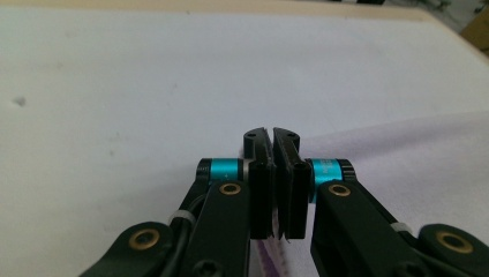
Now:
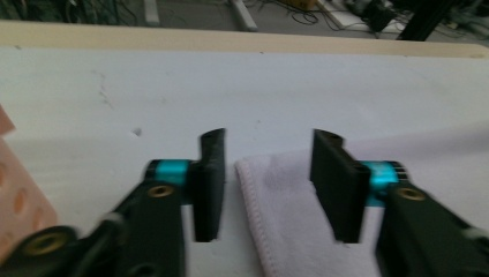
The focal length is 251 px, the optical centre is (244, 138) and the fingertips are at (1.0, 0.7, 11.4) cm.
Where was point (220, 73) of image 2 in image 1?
[136, 34]
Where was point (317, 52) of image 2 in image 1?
[252, 12]
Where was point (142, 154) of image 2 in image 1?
[28, 128]
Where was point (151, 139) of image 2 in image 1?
[40, 109]
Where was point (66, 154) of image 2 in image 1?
out of view
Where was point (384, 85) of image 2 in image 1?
[319, 47]
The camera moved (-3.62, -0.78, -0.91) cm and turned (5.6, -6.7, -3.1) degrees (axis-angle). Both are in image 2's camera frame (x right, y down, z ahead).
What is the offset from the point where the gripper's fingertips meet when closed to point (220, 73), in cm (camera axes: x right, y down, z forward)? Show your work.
Match in image 1: (136, 34)
Lens distortion: small
Without the rotation = (136, 34) rotated by (-5.6, 6.7, 3.1) degrees = (177, 61)
Parallax in x = 177 − 220 = -43 px
Pixels from centre = 177 − 244 = -67 px
Depth = (focal length × move right − pixels from centre × move ahead) ÷ parallax = (251 × (-3.62) − (-67) × (-0.91)) ÷ (-43) = (-908.62 − 60.97) ÷ (-43) = -969.59 ÷ (-43) = 22.5 cm
Right of the camera = (x − centre x) × depth ÷ focal length = (220 − 244) × 22.5 ÷ 251 = -2.2 cm
Down from the camera = (y − centre y) × depth ÷ focal length = (73 − 138) × 22.5 ÷ 251 = -5.8 cm
From the fingertips = (right, down, depth) − fingertips = (-2.2, -5.8, 22.5) − (1.0, 0.7, 11.4) = (-3.2, -6.5, 11.1) cm
If I closed now, would that point be between the fingertips? no
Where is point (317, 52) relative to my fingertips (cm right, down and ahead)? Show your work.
Match in image 1: (252, 12)
Lens distortion: small
Without the rotation = (252, 12) rotated by (-5.6, 6.7, 3.1) degrees = (287, 41)
Parallax in x = 287 − 317 = -30 px
Pixels from centre = 287 − 244 = 43 px
Depth = (focal length × move right − pixels from centre × move ahead) ÷ parallax = (251 × (-3.62) − 43 × (-0.91)) ÷ (-30) = (-908.62 − (-39.13)) ÷ (-30) = -869.49 ÷ (-30) = 29.0 cm
Right of the camera = (x − centre x) × depth ÷ focal length = (317 − 244) × 29.0 ÷ 251 = 8.4 cm
Down from the camera = (y − centre y) × depth ÷ focal length = (52 − 138) × 29.0 ÷ 251 = -9.9 cm
From the fingertips = (right, down, depth) − fingertips = (8.4, -9.9, 29.0) − (1.0, 0.7, 11.4) = (7.4, -10.6, 17.6) cm
If I closed now, would that point be between the fingertips? no
